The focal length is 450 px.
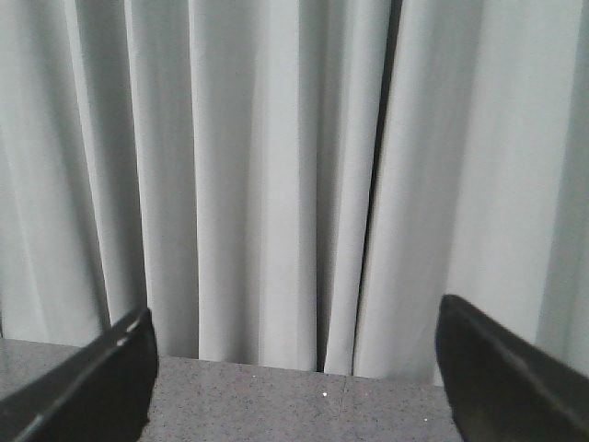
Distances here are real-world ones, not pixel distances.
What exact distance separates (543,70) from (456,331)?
55.3 cm

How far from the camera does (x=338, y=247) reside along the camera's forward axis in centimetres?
63.3

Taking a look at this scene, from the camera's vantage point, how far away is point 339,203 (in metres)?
0.628

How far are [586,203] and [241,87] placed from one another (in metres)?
0.481

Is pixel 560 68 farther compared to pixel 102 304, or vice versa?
pixel 102 304

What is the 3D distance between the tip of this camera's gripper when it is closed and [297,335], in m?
0.575

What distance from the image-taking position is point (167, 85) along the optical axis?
0.652m

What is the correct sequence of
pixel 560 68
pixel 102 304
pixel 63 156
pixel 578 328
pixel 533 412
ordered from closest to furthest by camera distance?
pixel 533 412
pixel 560 68
pixel 578 328
pixel 63 156
pixel 102 304

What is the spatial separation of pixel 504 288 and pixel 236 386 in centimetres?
39.4

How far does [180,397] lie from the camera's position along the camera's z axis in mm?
618

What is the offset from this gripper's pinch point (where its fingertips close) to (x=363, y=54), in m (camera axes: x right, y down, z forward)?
(0.088, -0.228, 0.456)

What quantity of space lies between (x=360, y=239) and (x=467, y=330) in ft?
1.753

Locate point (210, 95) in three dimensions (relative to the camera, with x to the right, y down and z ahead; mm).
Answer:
(-111, -156, 618)

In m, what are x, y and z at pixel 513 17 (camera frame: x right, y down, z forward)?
(0.269, -0.234, 0.556)

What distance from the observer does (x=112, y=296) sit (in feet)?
2.392

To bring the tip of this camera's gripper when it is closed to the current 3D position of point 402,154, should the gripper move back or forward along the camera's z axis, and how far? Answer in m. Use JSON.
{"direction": "forward", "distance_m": 0.474}

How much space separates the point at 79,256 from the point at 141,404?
0.701 metres

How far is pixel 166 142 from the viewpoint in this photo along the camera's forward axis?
671mm

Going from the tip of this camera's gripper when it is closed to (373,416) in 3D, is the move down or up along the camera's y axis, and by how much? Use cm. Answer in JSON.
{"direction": "down", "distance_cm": 22.9}

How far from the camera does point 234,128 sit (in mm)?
650

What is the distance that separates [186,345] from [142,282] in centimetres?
12.9

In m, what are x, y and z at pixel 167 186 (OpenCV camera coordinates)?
(-0.187, -0.036, 0.688)

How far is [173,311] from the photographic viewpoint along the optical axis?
29.08 inches

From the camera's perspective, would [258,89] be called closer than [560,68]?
No

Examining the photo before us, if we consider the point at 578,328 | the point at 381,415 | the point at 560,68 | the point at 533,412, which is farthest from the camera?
the point at 578,328

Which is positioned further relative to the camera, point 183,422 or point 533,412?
point 183,422

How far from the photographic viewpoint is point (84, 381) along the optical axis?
0.259 ft
